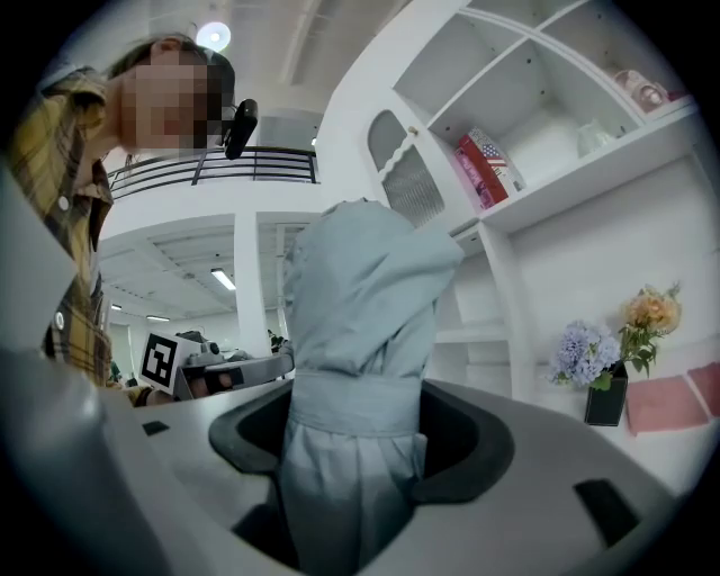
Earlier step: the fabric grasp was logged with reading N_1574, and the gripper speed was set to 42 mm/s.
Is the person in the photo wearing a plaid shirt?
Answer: Yes, a plaid shirt.
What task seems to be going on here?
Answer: A gripper seems to be handling a piece of light grey-blue fabric.
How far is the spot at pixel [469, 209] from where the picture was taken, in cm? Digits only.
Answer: 30.3
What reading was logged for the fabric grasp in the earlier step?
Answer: The reading logged for the fabric grasp was N_1574.
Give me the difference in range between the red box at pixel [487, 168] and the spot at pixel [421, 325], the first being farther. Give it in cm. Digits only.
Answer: 21.4
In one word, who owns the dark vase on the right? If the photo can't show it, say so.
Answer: Unknown
